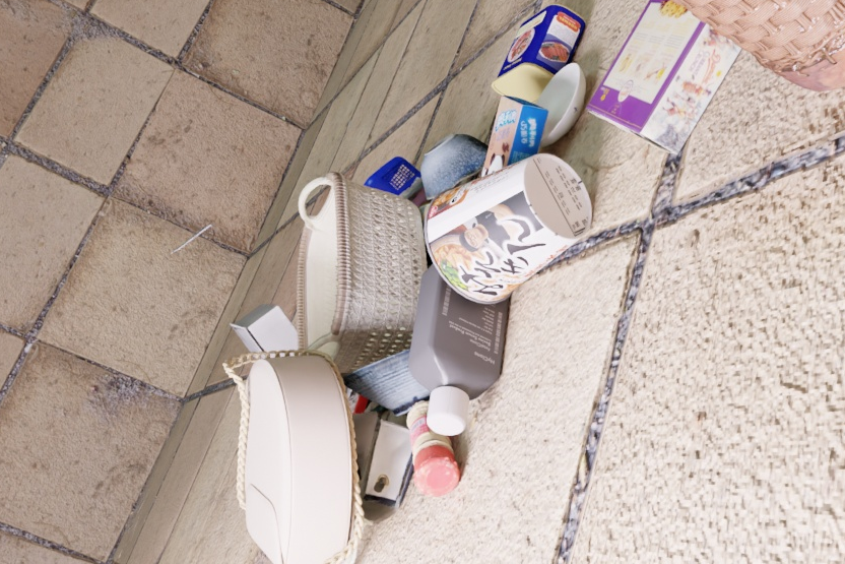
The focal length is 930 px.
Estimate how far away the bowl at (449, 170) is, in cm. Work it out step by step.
Edge pixels: (421, 178), (486, 144)
True size: about 9.5 cm
Size in the image = sqrt((486 - 421)^2 + (178 - 144)^2) = 73 px
Depth = focal length * true size / size in the image = 930 * 9.5 / 73 = 121.0 cm
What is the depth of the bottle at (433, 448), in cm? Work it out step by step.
Edge pixels: (415, 403), (443, 495)
True size: about 9.2 cm
Size in the image = sqrt((443 - 415)^2 + (495 - 403)^2) = 96 px
Depth = focal length * true size / size in the image = 930 * 9.2 / 96 = 89.1 cm
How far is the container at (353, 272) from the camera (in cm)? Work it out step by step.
Edge pixels: (345, 179), (342, 372)
True size: about 23.9 cm
Size in the image = sqrt((345 - 342)^2 + (372 - 179)^2) = 193 px
Depth = focal length * true size / size in the image = 930 * 23.9 / 193 = 115.2 cm
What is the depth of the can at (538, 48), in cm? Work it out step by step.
Edge pixels: (562, 6), (517, 99)
True size: about 12.6 cm
Size in the image = sqrt((562 - 517)^2 + (99 - 6)^2) = 103 px
Depth = focal length * true size / size in the image = 930 * 12.6 / 103 = 113.8 cm
